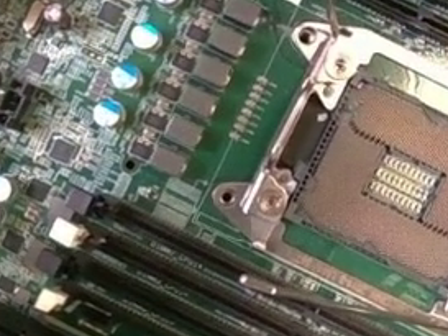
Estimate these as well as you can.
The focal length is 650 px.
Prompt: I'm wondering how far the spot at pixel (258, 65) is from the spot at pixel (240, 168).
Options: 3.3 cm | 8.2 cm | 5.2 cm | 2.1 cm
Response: 3.3 cm

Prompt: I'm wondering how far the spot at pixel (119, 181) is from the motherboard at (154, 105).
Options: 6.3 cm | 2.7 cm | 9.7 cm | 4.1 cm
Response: 2.7 cm

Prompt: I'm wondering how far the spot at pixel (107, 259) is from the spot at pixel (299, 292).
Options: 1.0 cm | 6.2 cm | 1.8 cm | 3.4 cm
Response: 6.2 cm

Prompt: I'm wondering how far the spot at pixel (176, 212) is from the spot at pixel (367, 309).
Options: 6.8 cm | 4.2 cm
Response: 6.8 cm

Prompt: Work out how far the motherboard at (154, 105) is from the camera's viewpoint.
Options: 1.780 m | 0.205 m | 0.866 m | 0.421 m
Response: 0.205 m

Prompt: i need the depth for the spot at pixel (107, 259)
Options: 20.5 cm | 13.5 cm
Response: 20.5 cm

